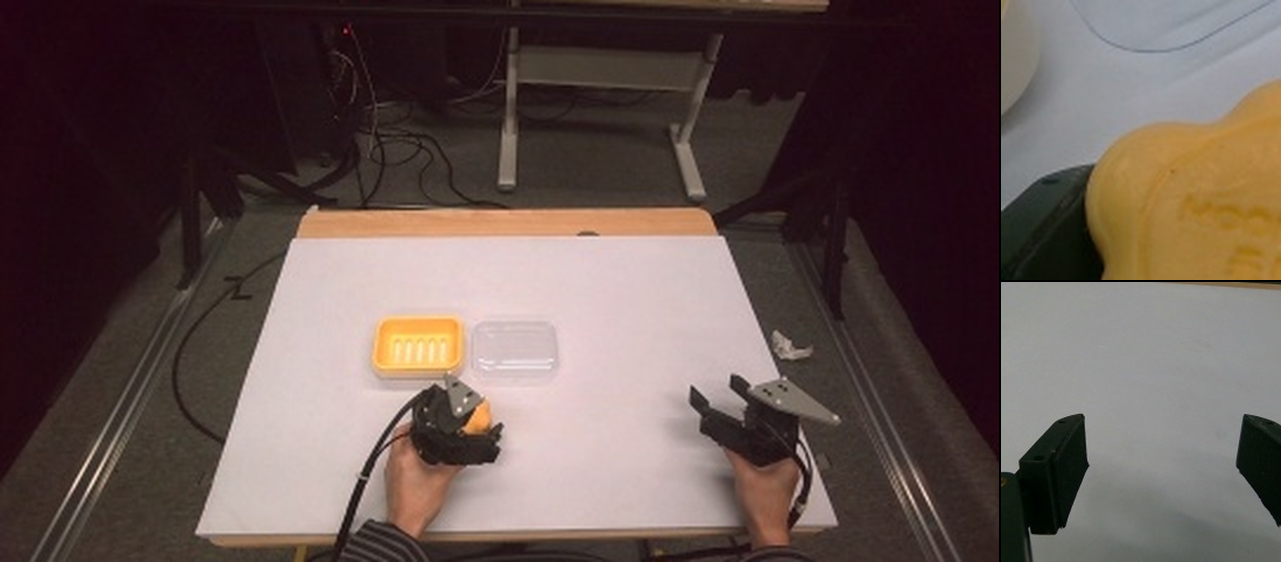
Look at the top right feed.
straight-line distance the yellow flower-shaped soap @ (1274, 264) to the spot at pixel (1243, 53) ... 7.3 cm
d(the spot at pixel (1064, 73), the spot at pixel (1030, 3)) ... 2.7 cm
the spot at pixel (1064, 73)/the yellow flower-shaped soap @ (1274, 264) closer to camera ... the yellow flower-shaped soap @ (1274, 264)
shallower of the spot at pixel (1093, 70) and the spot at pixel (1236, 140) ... the spot at pixel (1236, 140)
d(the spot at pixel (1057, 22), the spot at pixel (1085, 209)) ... 7.9 cm
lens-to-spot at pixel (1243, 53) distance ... 12.9 cm
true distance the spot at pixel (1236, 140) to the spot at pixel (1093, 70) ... 6.6 cm
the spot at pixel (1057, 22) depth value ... 14.6 cm
